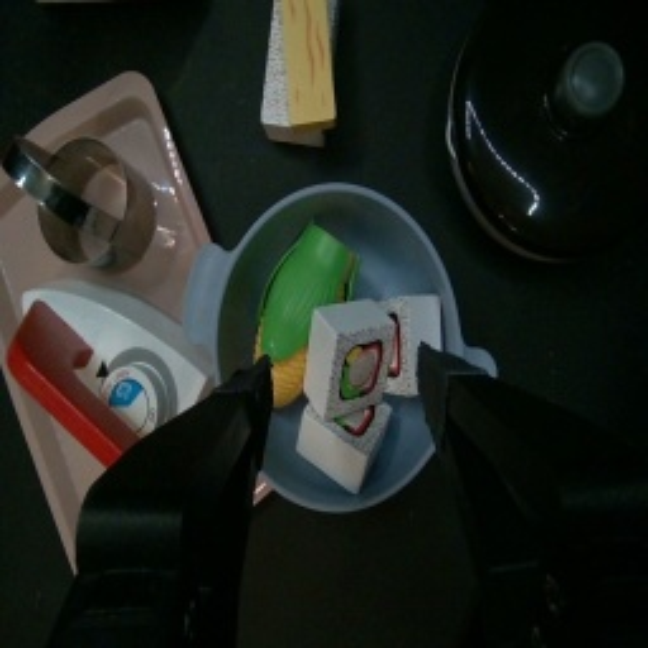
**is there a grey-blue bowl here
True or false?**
true

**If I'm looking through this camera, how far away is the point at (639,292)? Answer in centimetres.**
26.3 centimetres

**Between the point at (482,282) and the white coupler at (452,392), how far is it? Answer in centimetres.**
not visible

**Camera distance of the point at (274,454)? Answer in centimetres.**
25.3 centimetres

